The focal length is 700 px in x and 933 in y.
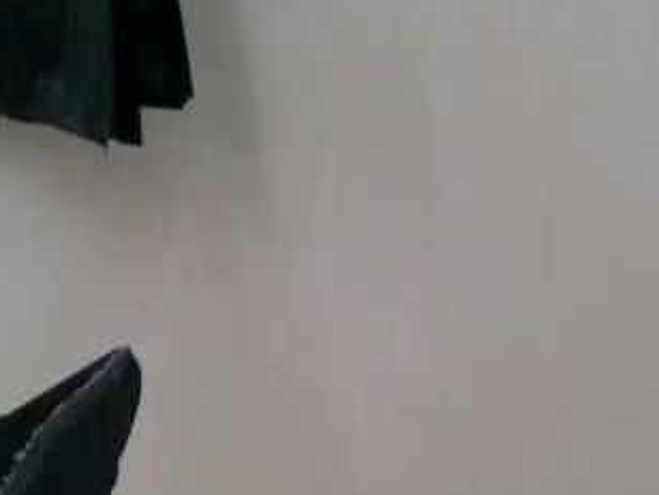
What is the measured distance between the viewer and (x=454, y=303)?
1.699 feet

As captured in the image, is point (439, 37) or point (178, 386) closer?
point (439, 37)

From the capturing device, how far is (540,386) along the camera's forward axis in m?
0.54

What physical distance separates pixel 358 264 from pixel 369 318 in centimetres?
3.6

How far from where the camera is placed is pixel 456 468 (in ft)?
1.90

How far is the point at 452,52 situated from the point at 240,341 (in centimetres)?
22.9

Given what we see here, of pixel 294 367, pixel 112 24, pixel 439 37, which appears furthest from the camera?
pixel 294 367

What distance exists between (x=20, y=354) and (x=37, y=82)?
21.7cm

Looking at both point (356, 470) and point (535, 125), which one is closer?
point (535, 125)

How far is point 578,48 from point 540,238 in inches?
4.02

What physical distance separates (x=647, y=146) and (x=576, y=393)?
0.517ft

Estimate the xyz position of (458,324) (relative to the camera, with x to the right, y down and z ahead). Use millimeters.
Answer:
(99, 44, 525)

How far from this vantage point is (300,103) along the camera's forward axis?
47.1 cm

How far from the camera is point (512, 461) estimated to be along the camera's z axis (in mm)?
571

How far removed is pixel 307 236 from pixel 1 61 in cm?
20.7

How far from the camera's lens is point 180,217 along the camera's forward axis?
51.0cm

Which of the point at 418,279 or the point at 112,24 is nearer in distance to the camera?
the point at 112,24

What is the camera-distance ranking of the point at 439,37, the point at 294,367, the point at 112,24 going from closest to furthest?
1. the point at 112,24
2. the point at 439,37
3. the point at 294,367

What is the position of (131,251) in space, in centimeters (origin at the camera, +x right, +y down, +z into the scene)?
(-14.6, 0.4, 52.3)

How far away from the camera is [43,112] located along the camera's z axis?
1.391ft

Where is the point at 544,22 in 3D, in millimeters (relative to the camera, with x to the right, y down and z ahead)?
(134, -103, 440)

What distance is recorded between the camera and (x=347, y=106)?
0.47 metres

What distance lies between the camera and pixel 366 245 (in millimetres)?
506
